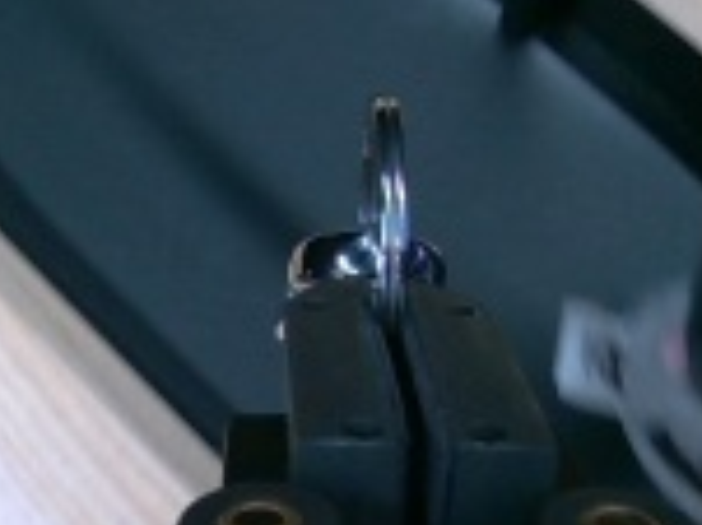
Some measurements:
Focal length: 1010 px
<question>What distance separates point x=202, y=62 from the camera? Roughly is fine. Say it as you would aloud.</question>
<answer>two hundred eighty-seven millimetres</answer>
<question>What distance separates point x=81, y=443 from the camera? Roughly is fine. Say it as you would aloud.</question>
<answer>two hundred sixty-four millimetres</answer>
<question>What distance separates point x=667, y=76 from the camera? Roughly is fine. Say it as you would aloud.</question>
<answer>two hundred seventy-five millimetres</answer>
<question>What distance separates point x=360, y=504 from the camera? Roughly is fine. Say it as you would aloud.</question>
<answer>seventy-nine millimetres</answer>
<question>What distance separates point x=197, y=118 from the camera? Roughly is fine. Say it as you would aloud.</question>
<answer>two hundred eighty-three millimetres</answer>
